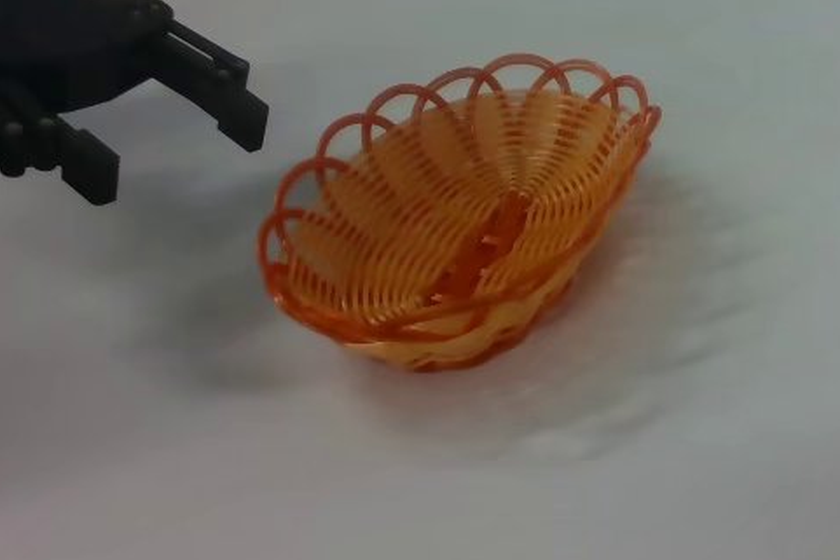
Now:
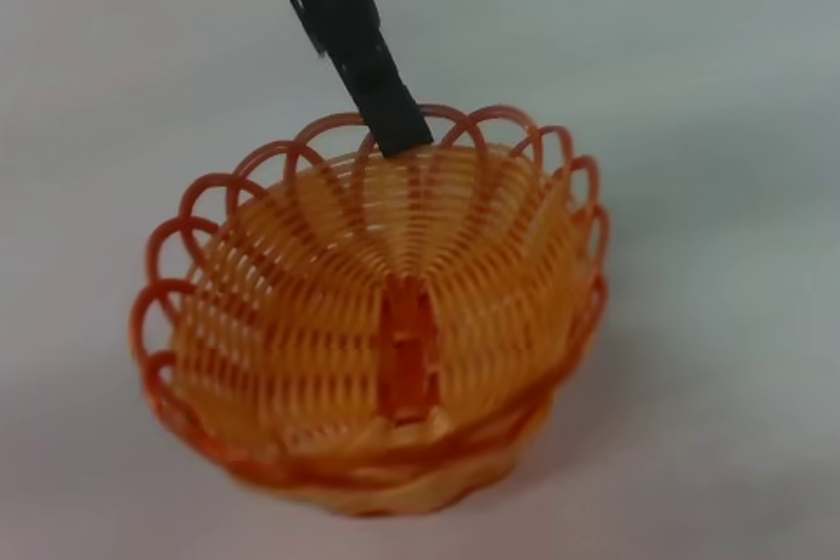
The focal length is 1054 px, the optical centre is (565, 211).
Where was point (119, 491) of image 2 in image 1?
[160, 458]
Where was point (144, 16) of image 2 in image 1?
hidden
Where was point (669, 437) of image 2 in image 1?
[692, 388]
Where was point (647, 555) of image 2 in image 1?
[677, 496]
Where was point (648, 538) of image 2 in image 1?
[678, 481]
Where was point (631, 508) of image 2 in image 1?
[659, 454]
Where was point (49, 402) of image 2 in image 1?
[85, 379]
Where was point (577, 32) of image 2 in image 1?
[578, 15]
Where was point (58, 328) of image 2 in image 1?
[88, 311]
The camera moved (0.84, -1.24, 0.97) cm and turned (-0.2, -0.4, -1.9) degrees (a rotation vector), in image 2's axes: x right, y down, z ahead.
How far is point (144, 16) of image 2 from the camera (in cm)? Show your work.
In image 1: hidden, so can't triangulate
Depth by eye ≈ 64.3 cm
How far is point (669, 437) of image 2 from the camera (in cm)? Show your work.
In image 1: (692, 388)
Lens distortion: small
Corrected for the turn = (692, 388) rotated by (0.2, 0.4, 1.9) degrees = (694, 389)
Disparity in y = 389 - 437 = -48 px
Pixels from centre = 389 - 211 = 178 px
Depth = (focal length * move down - pixels from centre * move ahead) / disparity = (1054 * (-1.24) - 178 * 0.97) / (-48) = (-1306.96 - 172.66) / (-48) = -1479.62 / (-48) = 30.8 cm
